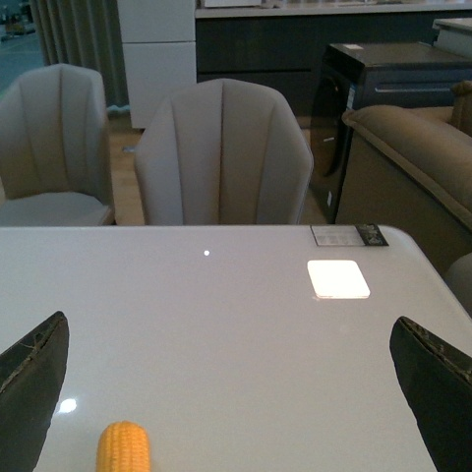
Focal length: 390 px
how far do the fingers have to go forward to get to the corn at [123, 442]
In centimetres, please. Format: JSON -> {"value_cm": 14.4}
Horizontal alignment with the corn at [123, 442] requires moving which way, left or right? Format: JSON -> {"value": "left"}
